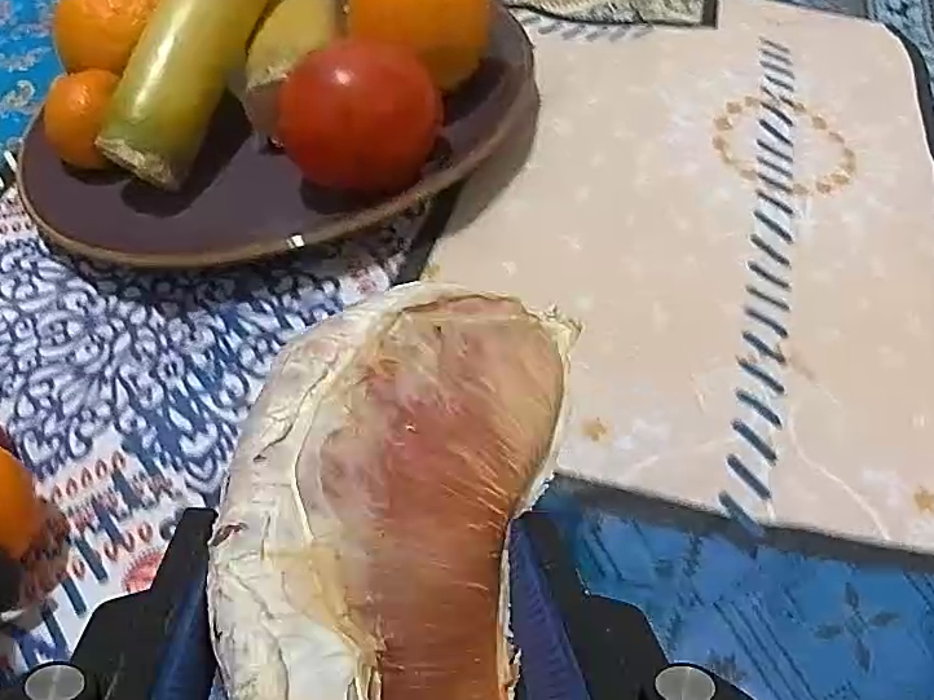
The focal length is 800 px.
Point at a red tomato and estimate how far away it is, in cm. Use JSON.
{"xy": [360, 115], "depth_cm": 21.9}
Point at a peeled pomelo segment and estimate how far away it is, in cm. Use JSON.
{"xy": [405, 624], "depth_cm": 10.0}
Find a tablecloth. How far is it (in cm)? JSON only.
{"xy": [813, 210], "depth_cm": 22.7}
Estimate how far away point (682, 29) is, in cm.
30.0
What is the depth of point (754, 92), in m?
0.26
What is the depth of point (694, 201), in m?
0.24
